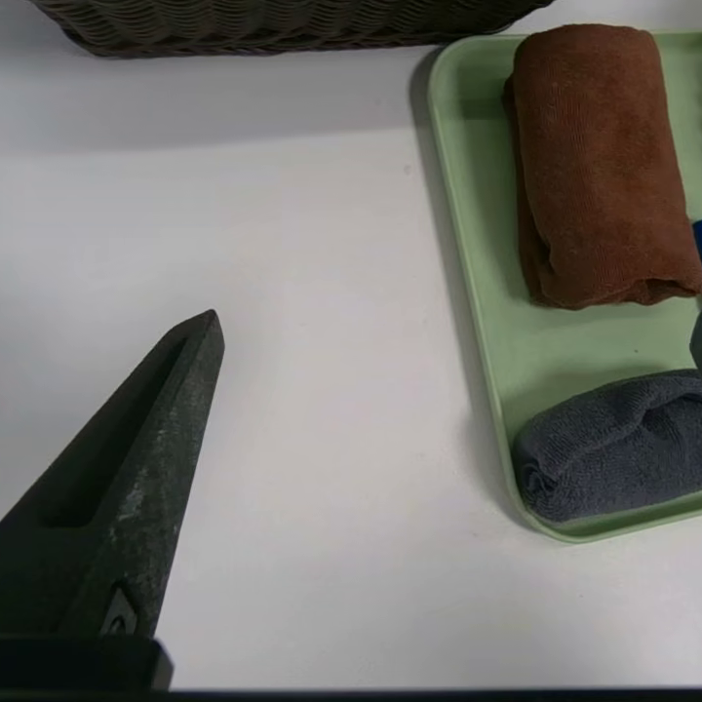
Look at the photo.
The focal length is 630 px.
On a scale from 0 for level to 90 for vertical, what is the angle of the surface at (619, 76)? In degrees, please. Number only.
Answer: 11
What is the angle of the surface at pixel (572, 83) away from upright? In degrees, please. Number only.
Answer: 75
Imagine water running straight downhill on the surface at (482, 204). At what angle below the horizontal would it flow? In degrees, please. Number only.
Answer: 2
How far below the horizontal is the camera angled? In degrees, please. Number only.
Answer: 78
